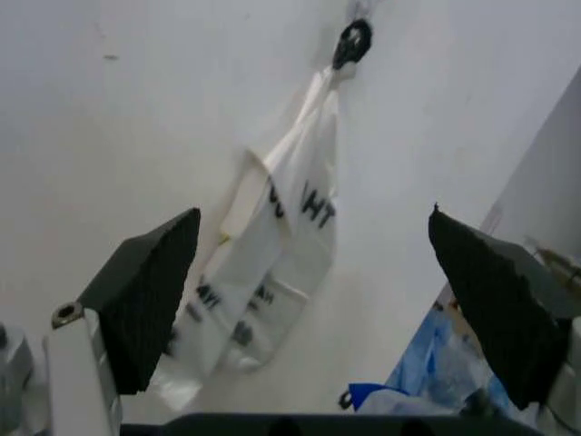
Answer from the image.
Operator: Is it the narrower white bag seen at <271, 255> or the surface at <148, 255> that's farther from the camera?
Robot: the narrower white bag seen at <271, 255>
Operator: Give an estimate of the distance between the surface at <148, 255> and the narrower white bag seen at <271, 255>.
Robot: ~347 mm
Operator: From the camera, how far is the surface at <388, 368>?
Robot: ~745 mm
